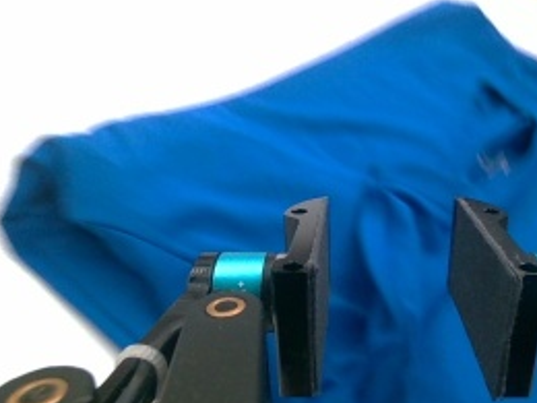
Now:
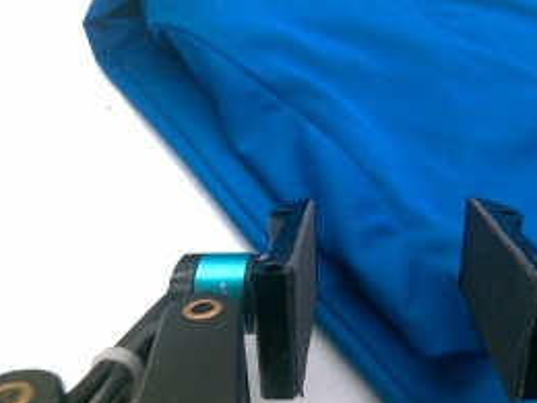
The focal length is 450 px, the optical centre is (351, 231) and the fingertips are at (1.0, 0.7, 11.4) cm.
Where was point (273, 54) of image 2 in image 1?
[190, 228]
